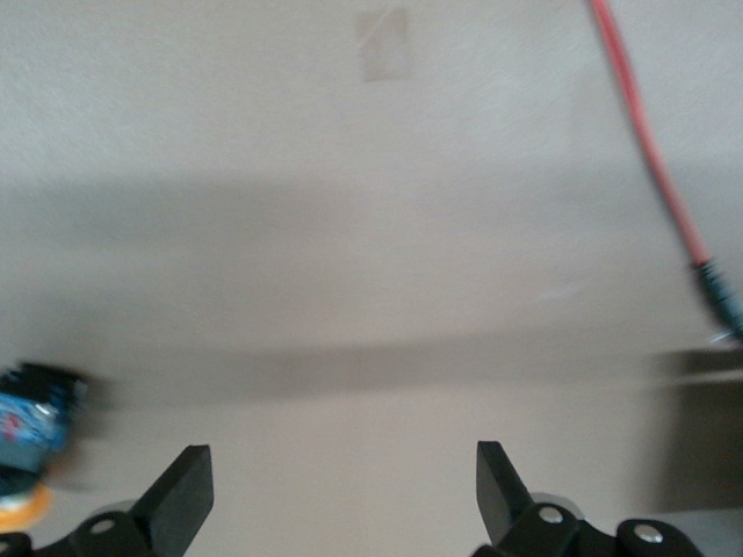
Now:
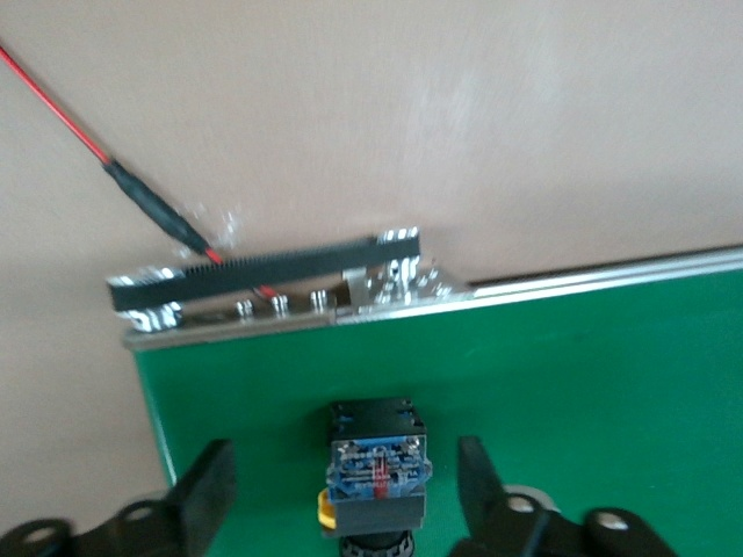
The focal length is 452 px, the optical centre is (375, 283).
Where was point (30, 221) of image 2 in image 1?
[614, 302]
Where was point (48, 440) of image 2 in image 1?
[552, 477]
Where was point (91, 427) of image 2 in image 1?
[588, 470]
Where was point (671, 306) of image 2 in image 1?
out of view
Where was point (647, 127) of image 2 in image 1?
out of view
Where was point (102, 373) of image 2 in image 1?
[616, 428]
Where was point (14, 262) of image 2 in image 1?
[587, 334]
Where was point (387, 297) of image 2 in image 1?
out of view
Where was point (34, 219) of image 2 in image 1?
[617, 301]
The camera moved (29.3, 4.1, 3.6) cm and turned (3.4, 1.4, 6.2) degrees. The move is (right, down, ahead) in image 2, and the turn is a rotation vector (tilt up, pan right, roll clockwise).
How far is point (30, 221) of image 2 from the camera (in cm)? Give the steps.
Match in image 1: (614, 302)
Lens distortion: small
Without the rotation = (614, 302) rotated by (-3.4, -1.4, -6.2) degrees = (603, 303)
Disparity in x = 603 - 30 = 573 px
Pixels from centre = 603 - 375 = 228 px
Depth = (focal length · move right - pixels from centre · move ahead) / disparity = (452 · 29.3 - 228 · 3.6) / 573 = (13243.6 - 820.8) / 573 = 12422.8 / 573 = 21.7 cm
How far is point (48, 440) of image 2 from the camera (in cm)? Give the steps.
Match in image 1: (552, 477)
Lens distortion: small
Without the rotation = (552, 477) rotated by (-3.4, -1.4, -6.2) degrees = (565, 487)
Disparity in x = 565 - 48 = 517 px
Pixels from centre = 565 - 375 = 190 px
Depth = (focal length · move right - pixels from centre · move ahead) / disparity = (452 · 29.3 - 190 · 3.6) / 517 = (13243.6 - 684) / 517 = 12559.6 / 517 = 24.3 cm
